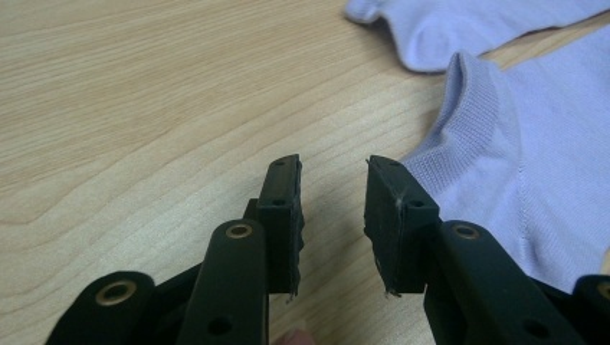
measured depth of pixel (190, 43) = 15.0 cm
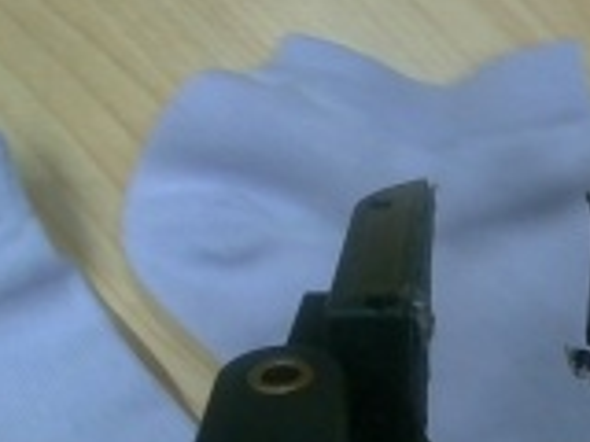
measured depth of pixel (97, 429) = 15.1 cm
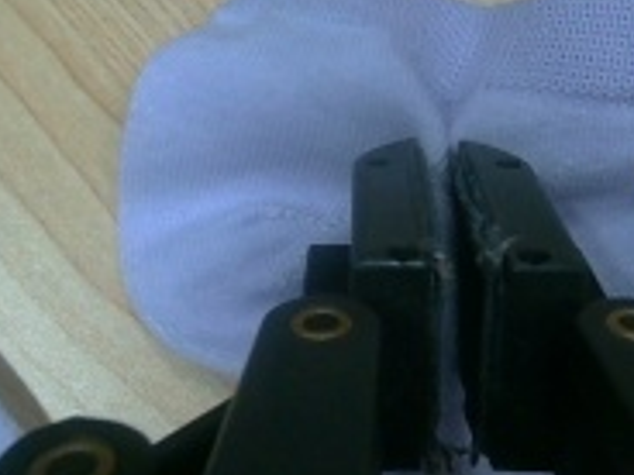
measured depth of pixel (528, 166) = 9.2 cm
